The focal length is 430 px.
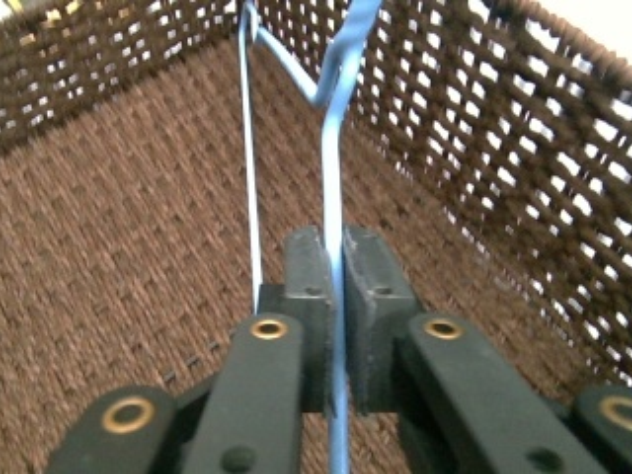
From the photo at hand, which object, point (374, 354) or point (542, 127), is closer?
point (374, 354)

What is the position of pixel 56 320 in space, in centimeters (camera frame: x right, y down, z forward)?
(-13.4, 4.3, 21.0)

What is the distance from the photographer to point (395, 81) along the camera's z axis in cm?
22.3

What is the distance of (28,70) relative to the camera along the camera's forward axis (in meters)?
0.233

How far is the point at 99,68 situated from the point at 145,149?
0.062 m

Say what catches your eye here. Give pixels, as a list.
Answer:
- hanger (330, 149)

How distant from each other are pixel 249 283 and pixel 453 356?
16.5cm

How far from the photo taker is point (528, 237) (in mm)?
208

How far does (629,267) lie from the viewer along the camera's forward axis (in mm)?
174

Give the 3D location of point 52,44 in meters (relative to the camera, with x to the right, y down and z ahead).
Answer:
(-0.151, -0.110, 0.233)

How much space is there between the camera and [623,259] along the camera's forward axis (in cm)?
17.4

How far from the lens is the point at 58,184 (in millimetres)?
245

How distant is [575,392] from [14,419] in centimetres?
25.8

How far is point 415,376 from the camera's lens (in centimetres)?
6.9

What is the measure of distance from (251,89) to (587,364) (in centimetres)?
23.7

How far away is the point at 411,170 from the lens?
247 mm

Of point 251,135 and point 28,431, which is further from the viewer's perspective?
point 251,135

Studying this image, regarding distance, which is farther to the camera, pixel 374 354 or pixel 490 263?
pixel 490 263
